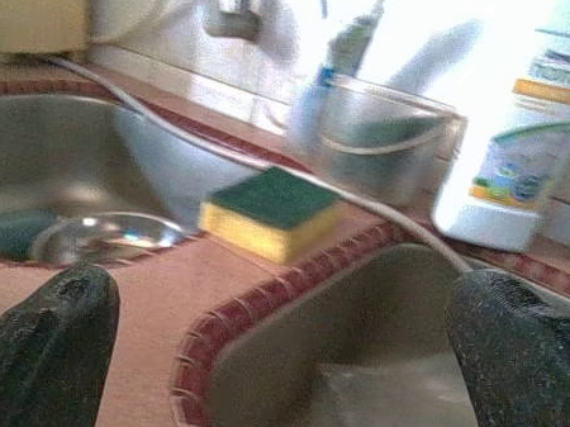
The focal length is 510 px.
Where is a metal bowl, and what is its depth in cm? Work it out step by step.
Pixel: (105, 236)
Edge pixels: (31, 246), (182, 229)
Size in the image = sqrt((182 - 31)**2 + (246 - 229)**2) = 152 px
Physical size ~ 13.5 cm
Depth = focal length * physical size / size in the image = 510 * 13.5 / 152 = 45.3 cm
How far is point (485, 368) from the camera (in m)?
0.086
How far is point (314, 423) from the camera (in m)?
0.365
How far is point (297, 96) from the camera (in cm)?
51.2
